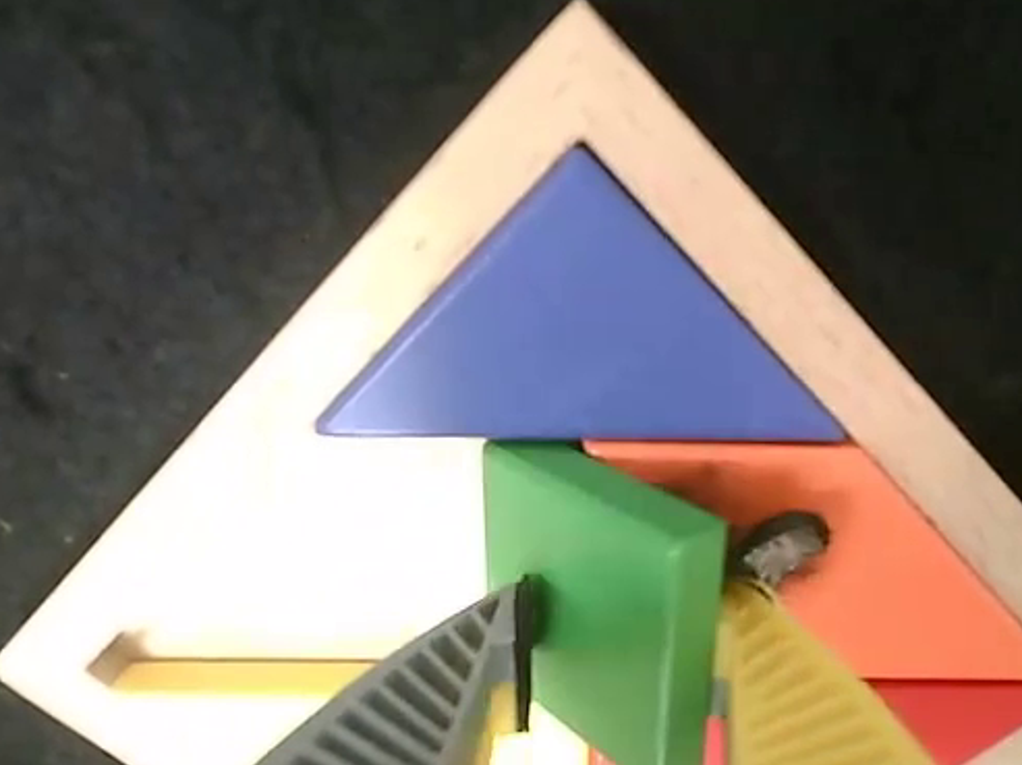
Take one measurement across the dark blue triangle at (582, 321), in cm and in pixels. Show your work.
Real size ~ 3.5 cm
Edge pixels: (581, 437), (585, 147)
Size in pixels = sqrt((585 - 581)**2 + (437 - 147)**2) = 290 px
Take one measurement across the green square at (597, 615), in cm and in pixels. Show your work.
Real size ~ 3.6 cm
Edge pixels: (590, 745), (607, 466)
Size in pixels = sqrt((607 - 590)**2 + (745 - 466)**2) = 280 px
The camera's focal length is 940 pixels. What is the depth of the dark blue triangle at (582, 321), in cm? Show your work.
Depth = focal length * real size / size in pixels = 940 * 3.5 / 290 = 11.3 cm
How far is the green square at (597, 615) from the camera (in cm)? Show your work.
Depth = focal length * real size / size in pixels = 940 * 3.6 / 280 = 12.1 cm
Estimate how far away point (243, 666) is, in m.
0.140
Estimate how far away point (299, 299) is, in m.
0.114
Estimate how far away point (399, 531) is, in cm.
12.9
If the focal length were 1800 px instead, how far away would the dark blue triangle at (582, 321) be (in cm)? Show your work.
Depth = focal length * real size / size in pixels = 1800 * 3.5 / 290 = 21.7 cm
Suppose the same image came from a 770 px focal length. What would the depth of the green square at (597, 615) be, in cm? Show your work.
Depth = focal length * real size / size in pixels = 770 * 3.6 / 280 = 9.9 cm
